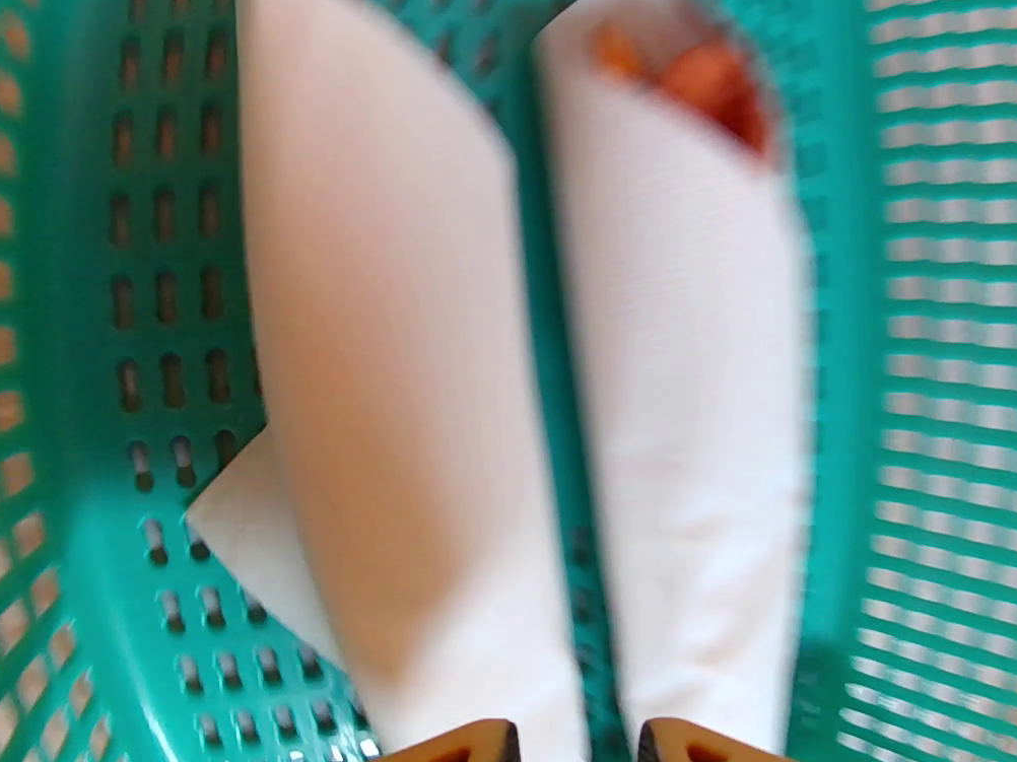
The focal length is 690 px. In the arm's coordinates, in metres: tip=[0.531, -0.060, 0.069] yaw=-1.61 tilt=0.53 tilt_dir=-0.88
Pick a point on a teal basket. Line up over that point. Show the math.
Teal basket: pixel (959, 27)
Going straight down, the gripper lands at: (477, 651)
Gap right in the picture ≈ 0.125 m
Gap up in the picture ≈ 0.135 m
Picture right, in the arm's axes = (cos(yaw), sin(yaw)) = (cos(-1.61), sin(-1.61)) = (-0.039, -0.999)
Picture up, in the arm's axes = (-sin(yaw), cos(yaw)) = (0.999, -0.039)
Move = gap right * picture right + gap up * picture up = 0.125 * (-0.039, -0.999) + 0.135 * (0.999, -0.039) = (0.130, -0.130) m
New position = tip + move = (0.531, -0.060) + (0.130, -0.130) = (0.661, -0.190) m
Distance to move = sqrt(0.130^2 + (-0.130)^2) = 0.184 m
Lined up before moving (within 0.02 m)? 0.184 >= 0.02, so no
